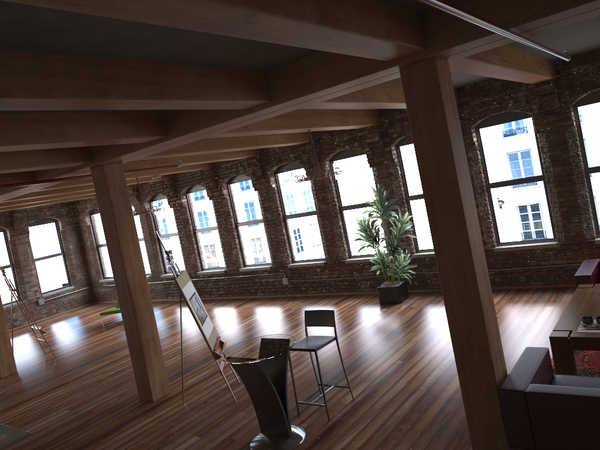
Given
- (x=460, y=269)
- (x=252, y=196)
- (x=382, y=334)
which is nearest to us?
(x=460, y=269)

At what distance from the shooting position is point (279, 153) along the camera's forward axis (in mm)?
10838

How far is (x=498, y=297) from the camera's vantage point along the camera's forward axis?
8.11 metres

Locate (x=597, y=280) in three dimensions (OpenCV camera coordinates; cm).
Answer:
(377, 101, 657)

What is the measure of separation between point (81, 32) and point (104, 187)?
403 centimetres

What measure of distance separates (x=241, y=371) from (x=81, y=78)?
9.72 feet

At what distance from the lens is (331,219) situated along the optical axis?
1037 cm

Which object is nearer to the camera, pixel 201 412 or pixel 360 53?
pixel 360 53

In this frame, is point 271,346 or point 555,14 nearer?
point 555,14

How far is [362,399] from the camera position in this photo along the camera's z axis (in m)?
5.48

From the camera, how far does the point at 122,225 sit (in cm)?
660

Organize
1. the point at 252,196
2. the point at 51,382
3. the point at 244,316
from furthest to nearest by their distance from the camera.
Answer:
1. the point at 252,196
2. the point at 244,316
3. the point at 51,382

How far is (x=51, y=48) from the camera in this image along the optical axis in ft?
9.68

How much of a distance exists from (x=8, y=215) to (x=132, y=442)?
11.0 meters

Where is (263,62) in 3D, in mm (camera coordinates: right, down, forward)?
(-301, -1135, 4267)

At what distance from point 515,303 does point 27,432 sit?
6427 millimetres

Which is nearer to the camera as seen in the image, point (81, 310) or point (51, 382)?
point (51, 382)

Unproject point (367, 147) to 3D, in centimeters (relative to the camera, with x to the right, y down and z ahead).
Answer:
(124, -100, 963)

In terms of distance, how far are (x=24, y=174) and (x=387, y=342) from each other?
216 inches

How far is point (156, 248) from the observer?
1390 centimetres

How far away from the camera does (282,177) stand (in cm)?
1119

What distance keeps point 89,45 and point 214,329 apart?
4.41 meters

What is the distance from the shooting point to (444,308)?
8.13 metres
